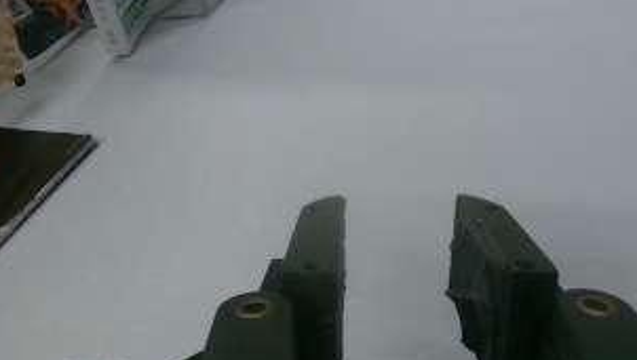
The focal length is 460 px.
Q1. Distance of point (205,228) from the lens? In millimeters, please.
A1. 198 mm

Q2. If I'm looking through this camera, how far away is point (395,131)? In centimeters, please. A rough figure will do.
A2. 20 cm

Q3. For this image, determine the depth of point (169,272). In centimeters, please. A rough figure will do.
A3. 19 cm

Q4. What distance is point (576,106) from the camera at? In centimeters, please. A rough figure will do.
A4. 18 cm

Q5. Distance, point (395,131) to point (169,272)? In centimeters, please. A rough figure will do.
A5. 11 cm

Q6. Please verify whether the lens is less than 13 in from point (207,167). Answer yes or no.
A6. yes

